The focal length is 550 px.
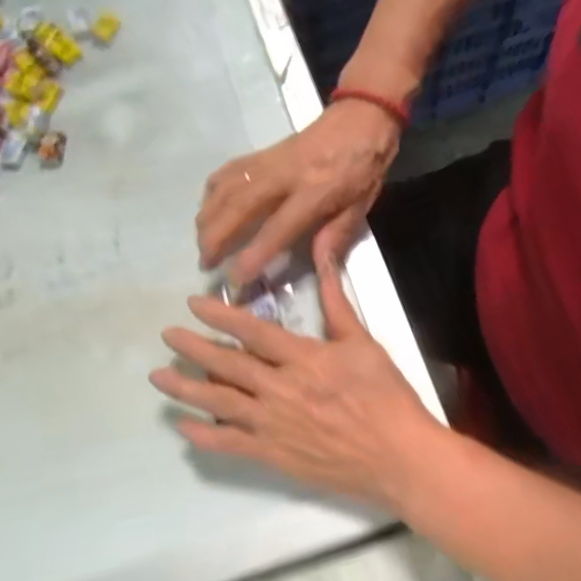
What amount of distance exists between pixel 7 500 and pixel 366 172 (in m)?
0.289

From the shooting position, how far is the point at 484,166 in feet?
1.571

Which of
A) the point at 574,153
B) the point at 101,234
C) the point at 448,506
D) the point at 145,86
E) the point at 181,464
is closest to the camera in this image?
the point at 574,153

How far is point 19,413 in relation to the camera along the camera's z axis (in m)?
0.356

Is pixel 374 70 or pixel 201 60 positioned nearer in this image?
pixel 374 70

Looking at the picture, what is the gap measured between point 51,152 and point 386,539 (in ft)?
1.151

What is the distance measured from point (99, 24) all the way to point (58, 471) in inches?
13.80

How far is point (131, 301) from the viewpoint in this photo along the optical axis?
1.237ft

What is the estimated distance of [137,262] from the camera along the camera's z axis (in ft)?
1.269

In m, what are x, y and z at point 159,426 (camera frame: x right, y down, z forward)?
(-0.079, 0.082, 0.345)

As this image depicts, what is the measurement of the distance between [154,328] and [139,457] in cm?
7.9

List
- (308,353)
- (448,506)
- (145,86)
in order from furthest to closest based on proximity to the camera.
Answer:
(145,86), (308,353), (448,506)

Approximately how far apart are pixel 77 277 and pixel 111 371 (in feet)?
0.244

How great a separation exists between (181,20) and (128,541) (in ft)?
1.286

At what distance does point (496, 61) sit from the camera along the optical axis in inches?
44.38

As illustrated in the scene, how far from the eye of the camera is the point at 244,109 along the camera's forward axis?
0.420m

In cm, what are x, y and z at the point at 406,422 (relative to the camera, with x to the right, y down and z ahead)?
(6.0, 6.7, 28.7)

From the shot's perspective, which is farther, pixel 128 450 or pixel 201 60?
pixel 201 60

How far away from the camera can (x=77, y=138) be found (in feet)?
1.385

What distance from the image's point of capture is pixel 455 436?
0.281 metres

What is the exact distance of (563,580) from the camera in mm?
240

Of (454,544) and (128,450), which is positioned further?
(128,450)

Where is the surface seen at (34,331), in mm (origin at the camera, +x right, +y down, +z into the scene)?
(-169, 26, 373)
